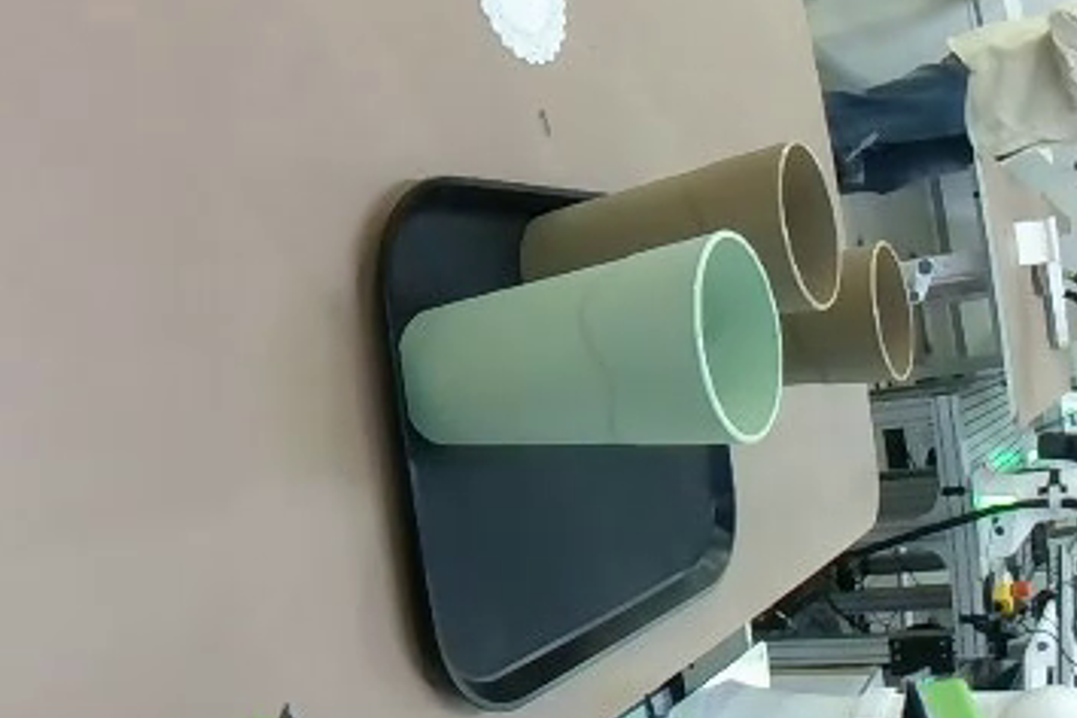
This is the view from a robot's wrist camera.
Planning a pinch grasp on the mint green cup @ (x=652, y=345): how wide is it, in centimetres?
It measures about 7cm.
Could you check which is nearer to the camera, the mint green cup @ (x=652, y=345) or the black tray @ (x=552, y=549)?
The nearer one is the mint green cup.
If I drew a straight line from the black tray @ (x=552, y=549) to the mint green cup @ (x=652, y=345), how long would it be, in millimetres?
The distance is about 209mm.
